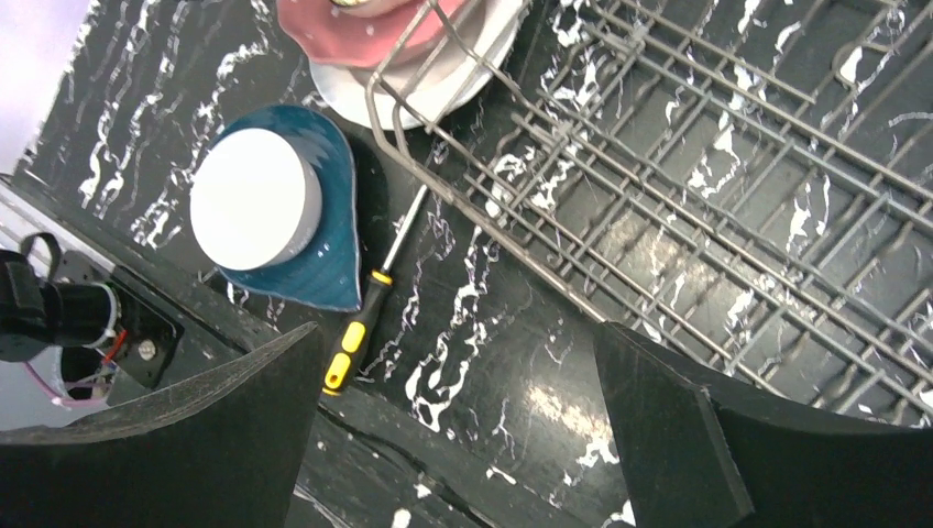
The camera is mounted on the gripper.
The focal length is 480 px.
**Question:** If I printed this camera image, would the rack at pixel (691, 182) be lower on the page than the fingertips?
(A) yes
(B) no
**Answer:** B

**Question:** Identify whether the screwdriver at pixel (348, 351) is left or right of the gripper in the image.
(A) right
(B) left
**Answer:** B

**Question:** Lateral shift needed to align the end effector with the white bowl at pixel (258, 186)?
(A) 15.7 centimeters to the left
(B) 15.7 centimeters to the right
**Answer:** A

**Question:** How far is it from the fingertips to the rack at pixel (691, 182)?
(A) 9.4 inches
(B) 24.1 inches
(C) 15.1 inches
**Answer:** A

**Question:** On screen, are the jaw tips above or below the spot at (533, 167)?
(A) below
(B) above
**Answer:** A

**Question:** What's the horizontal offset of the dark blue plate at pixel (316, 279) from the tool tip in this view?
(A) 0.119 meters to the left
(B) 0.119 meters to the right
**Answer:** A

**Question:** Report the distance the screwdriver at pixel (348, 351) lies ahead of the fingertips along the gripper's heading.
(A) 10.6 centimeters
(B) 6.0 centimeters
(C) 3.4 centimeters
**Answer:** A

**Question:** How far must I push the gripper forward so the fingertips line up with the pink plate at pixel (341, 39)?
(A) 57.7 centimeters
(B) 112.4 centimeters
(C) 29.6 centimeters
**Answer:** C

